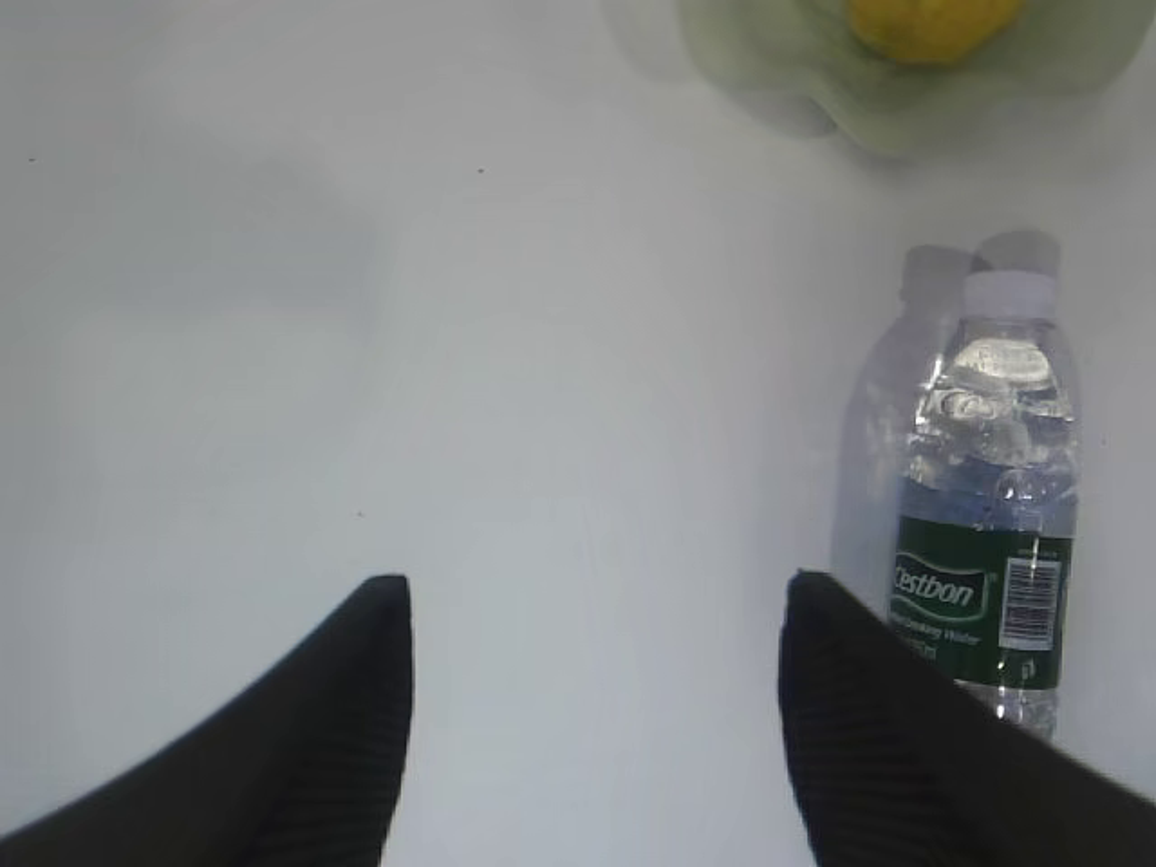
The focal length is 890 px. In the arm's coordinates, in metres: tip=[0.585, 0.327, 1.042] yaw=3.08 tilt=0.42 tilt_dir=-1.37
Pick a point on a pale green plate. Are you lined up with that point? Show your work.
Pale green plate: at (1066, 46)
Going straight down, the gripper lands at: (657, 501)
Error right in the image ≈ 0.164 m
Error up in the image ≈ 0.188 m
Image right, in the arm's axes = (cos(yaw), sin(yaw)) = (cos(3.08), sin(3.08)) = (-0.998, 0.062)
Image up, in the arm's axes = (-sin(yaw), cos(yaw)) = (-0.062, -0.998)
Move = error right · image right + error up · image up = 0.164 · (-0.998, 0.062) + 0.188 · (-0.062, -0.998) = (-0.175, -0.177) m
New position = tip + move = (0.585, 0.327) + (-0.175, -0.177) = (0.410, 0.150) m
Length of the move = √((-0.175)² + (-0.177)²) = 0.249 m
Lined up (within 0.02 m)? 0.249 ≥ 0.02, so no
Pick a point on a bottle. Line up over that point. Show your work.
Bottle: at (988, 477)
Going straight down, the gripper lands at: (657, 501)
Error right in the image ≈ 0.117 m
Error up in the image ≈ 0.015 m
Image right, in the arm's axes = (cos(yaw), sin(yaw)) = (cos(3.08), sin(3.08)) = (-0.998, 0.062)
Image up, in the arm's axes = (-sin(yaw), cos(yaw)) = (-0.062, -0.998)
Move = error right · image right + error up · image up = 0.117 · (-0.998, 0.062) + 0.015 · (-0.062, -0.998) = (-0.118, -0.008) m
New position = tip + move = (0.585, 0.327) + (-0.118, -0.008) = (0.467, 0.319) m
Length of the move = √((-0.118)² + (-0.008)²) = 0.118 m
Lined up to begin with (within 0.02 m)? 0.118 ≥ 0.02, so no
